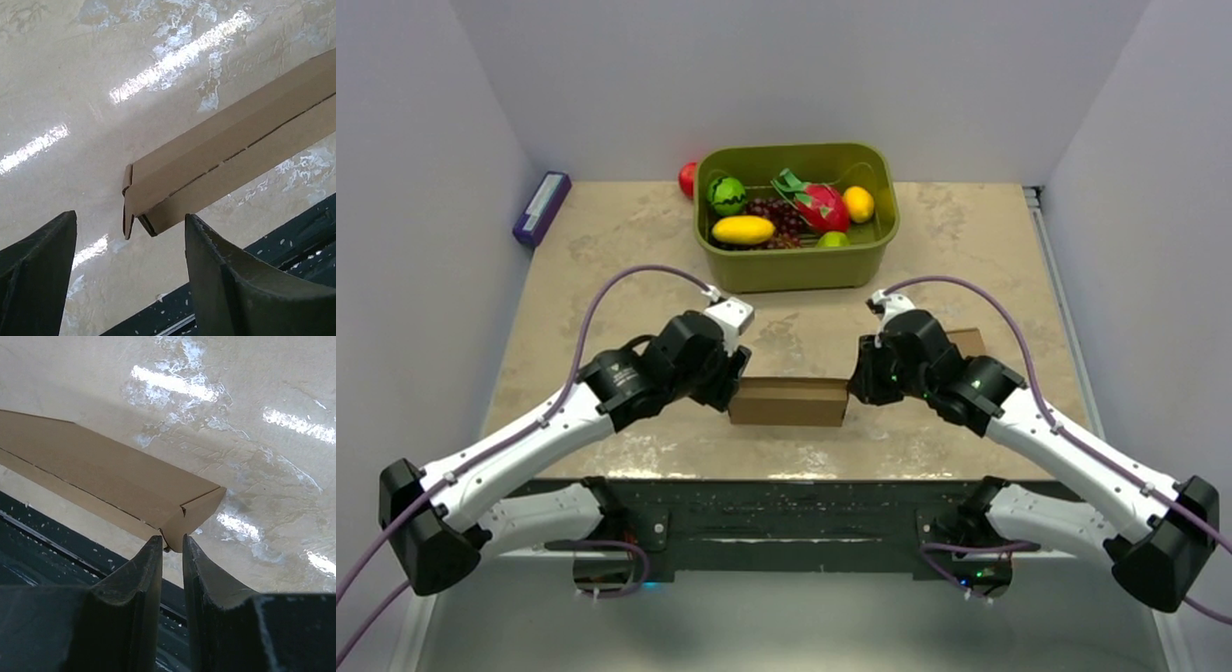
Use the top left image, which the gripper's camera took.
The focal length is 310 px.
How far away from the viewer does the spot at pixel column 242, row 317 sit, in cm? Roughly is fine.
7 cm
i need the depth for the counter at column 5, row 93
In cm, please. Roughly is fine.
28 cm
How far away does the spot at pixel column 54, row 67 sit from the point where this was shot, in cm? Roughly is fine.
28 cm
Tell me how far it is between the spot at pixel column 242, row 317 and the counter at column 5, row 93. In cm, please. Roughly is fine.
29 cm
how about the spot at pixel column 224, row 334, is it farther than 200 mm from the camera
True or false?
false
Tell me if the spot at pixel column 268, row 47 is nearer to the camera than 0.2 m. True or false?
false
